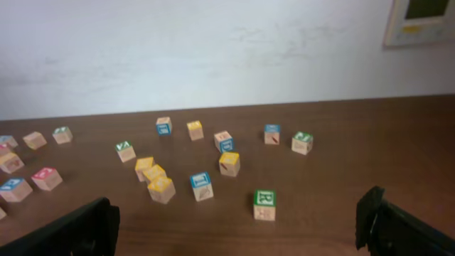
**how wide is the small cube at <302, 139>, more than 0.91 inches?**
yep

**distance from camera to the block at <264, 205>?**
about 12.8 inches

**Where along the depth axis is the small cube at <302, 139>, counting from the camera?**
about 17.5 inches

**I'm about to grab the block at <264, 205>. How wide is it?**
about 1.2 inches

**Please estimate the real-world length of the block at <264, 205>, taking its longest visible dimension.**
about 1.7 inches

